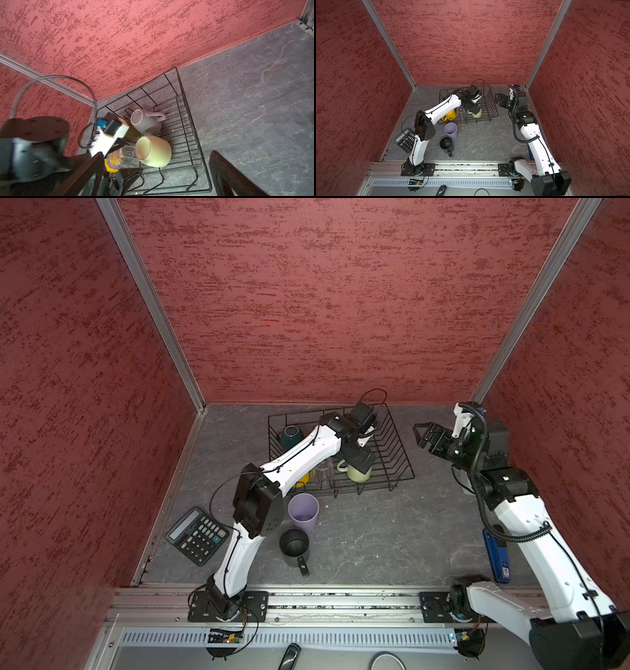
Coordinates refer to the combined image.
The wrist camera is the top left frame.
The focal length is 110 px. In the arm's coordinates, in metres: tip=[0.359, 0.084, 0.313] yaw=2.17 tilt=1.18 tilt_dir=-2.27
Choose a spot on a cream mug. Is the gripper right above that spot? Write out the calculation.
Cream mug: pixel (154, 151)
Spot straight below the gripper: (215, 176)
Offset right in the image ≈ -0.119 m
Offset up in the image ≈ 0.050 m
Image right, in the arm's axes = (cos(yaw), sin(yaw)) = (cos(2.17), sin(2.17)) = (-0.564, 0.826)
Image up, in the arm's axes = (-sin(yaw), cos(yaw)) = (-0.826, -0.564)
Move = offset right × image right + offset up × image up = -0.119 × (-0.564, 0.826) + 0.050 × (-0.826, -0.564) = (0.026, -0.126) m
Goal = tip + move = (0.359, 0.084) + (0.026, -0.126) = (0.385, -0.042) m
Distance to move = √(0.026² + (-0.126)²) = 0.129 m
Lined up (within 0.02 m)? 0.129 ≥ 0.02, so no
